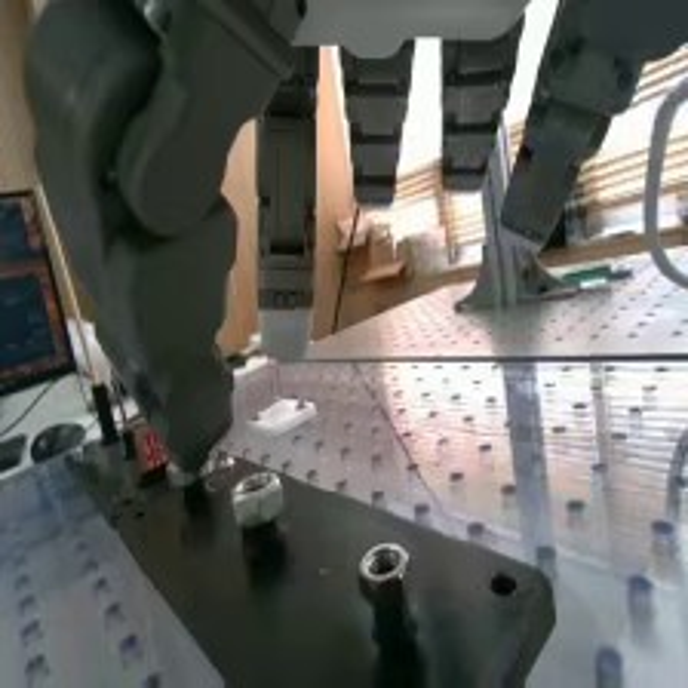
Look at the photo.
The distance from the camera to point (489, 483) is 17 cm.
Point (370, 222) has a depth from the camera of 344 cm.
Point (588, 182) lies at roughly 232 cm from the camera.
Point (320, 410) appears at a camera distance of 32 cm.
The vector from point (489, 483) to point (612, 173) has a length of 257 cm.
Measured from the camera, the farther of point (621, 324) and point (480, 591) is point (621, 324).
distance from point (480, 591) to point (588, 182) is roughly 265 cm
